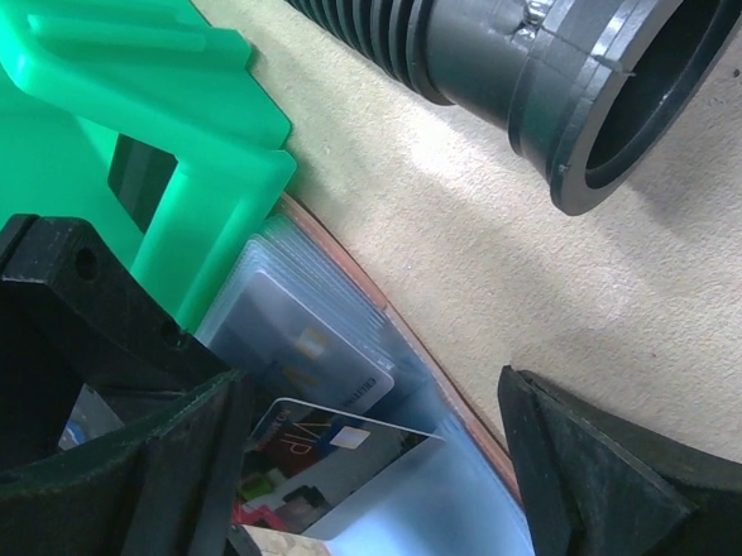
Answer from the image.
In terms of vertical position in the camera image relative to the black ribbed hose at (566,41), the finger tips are further down.
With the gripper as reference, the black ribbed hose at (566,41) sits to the right.
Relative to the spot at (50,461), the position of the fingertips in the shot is higher.
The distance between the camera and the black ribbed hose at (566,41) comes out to 3.1 inches.
